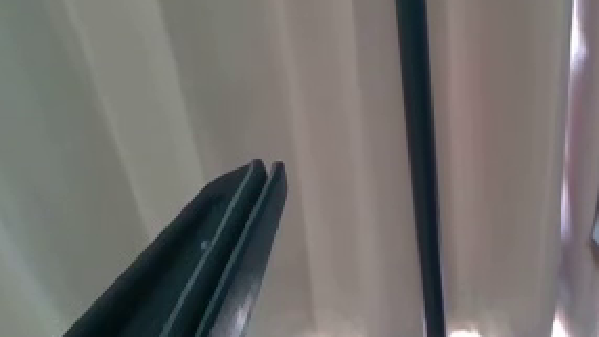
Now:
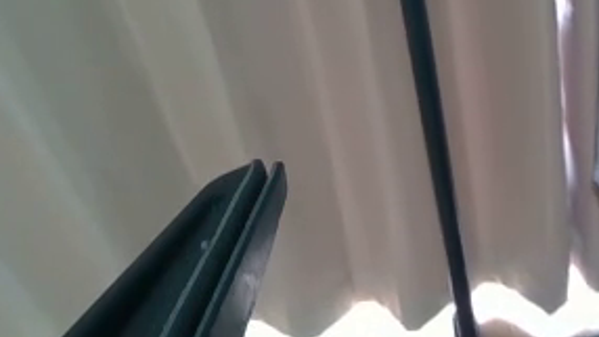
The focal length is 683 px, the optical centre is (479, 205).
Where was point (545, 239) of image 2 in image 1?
[532, 291]
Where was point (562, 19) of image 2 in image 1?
[574, 62]
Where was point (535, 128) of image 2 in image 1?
[532, 177]
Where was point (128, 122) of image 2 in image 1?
[69, 137]
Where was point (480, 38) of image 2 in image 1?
[481, 75]
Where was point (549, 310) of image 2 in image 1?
out of view
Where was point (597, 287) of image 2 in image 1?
out of view
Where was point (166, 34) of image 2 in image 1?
[119, 43]
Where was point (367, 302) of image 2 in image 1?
out of view
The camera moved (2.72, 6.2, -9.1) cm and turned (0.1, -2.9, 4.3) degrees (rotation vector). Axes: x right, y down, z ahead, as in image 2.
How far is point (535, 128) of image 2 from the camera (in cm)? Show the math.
In image 1: (532, 177)
Lens distortion: small
Without the rotation = (532, 177) rotated by (-0.1, 2.9, -4.3) degrees = (565, 173)
Shift in y = 173 - 128 = 45 px
Pixels from centre = 173 - 205 = -32 px
Depth = (focal length * move down - pixels from centre * move ahead) / shift = (683 * 6.2 - (-32) * (-9.1)) / 45 = (4234.6 - 291.2) / 45 = 3943.4 / 45 = 87.6 cm
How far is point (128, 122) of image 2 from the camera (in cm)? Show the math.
In image 1: (69, 137)
Lens distortion: small
Without the rotation = (69, 137) rotated by (-0.1, 2.9, -4.3) degrees = (111, 169)
Shift in y = 169 - 122 = 47 px
Pixels from centre = 169 - 205 = -36 px
Depth = (focal length * move down - pixels from centre * move ahead) / shift = (683 * 6.2 - (-36) * (-9.1)) / 47 = (4234.6 - 327.6) / 47 = 3907 / 47 = 83.1 cm
